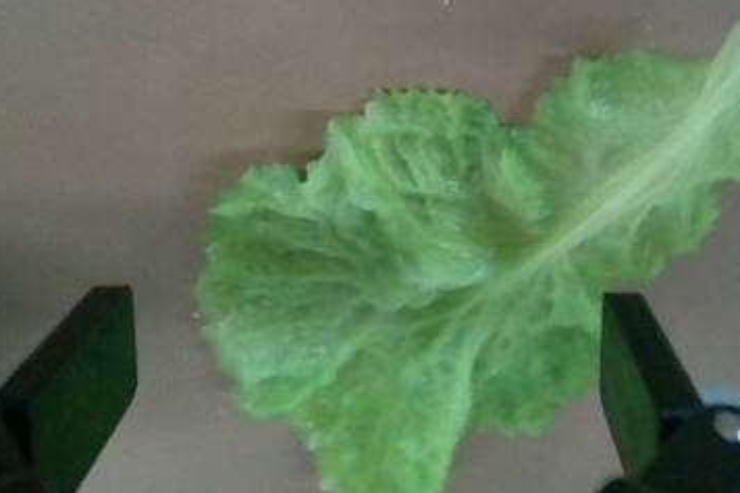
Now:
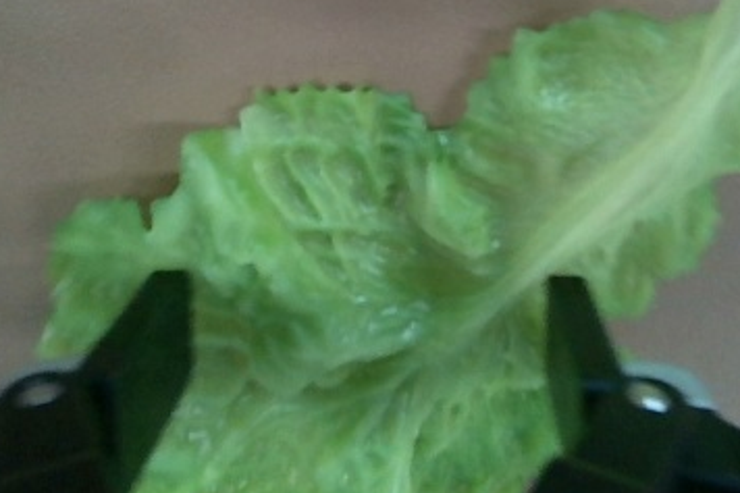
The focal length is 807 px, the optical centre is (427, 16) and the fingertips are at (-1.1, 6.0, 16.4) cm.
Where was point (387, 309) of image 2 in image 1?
[463, 254]
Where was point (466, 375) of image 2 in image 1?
[516, 313]
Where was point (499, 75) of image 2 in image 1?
[560, 90]
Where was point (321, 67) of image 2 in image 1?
[425, 75]
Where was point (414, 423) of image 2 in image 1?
[476, 343]
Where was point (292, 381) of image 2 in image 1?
[393, 300]
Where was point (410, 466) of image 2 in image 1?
[470, 377]
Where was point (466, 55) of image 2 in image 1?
[535, 72]
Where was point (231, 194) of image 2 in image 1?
[361, 160]
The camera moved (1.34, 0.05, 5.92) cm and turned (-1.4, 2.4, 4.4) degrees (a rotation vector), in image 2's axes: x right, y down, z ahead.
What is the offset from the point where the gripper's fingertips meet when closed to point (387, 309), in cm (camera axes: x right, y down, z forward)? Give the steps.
Match in image 1: (463, 254)
Lens distortion: small
Corrected for the turn = (463, 254) rotated by (1.4, -2.4, -4.4) degrees = (446, 230)
Disparity in y = 230 - 309 = -79 px
Pixels from centre = 230 - 16 = 214 px
Depth = (focal length × move down - pixels from centre × move ahead) / disparity = (807 × 0.05 - 214 × 5.92) / (-79) = (40.35 - 1266.88) / (-79) = -1226.53 / (-79) = 15.5 cm
Right of the camera = (x - centre x) × depth / focal length = (387 - 427) × 15.5 / 807 = -0.8 cm
Down from the camera = (y - centre y) × depth / focal length = (309 - 16) × 15.5 / 807 = 5.6 cm
From the fingertips = (right, down, depth) - fingertips = (-0.8, 5.6, 15.5) - (-1.1, 6.0, 16.4) = (0.3, -0.4, -0.9) cm
Is that point where the fingertips would close? yes
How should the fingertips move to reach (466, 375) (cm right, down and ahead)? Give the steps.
Match in image 1: (516, 313)
Lens distortion: small
Corrected for the turn = (516, 313) rotated by (1.4, -2.4, -4.4) degrees = (503, 283)
Disparity in y = 283 - 375 = -92 px
Pixels from centre = 283 - 16 = 267 px
Depth = (focal length × move down - pixels from centre × move ahead) / disparity = (807 × 0.05 - 267 × 5.92) / (-92) = (40.35 - 1580.64) / (-92) = -1540.29 / (-92) = 16.7 cm
Right of the camera = (x - centre x) × depth / focal length = (466 - 427) × 16.7 / 807 = 0.8 cm
Down from the camera = (y - centre y) × depth / focal length = (375 - 16) × 16.7 / 807 = 7.4 cm
From the fingertips = (right, down, depth) - fingertips = (0.8, 7.4, 16.7) - (-1.1, 6.0, 16.4) = (1.9, 1.4, 0.3) cm
Is that point where the fingertips would close? maybe
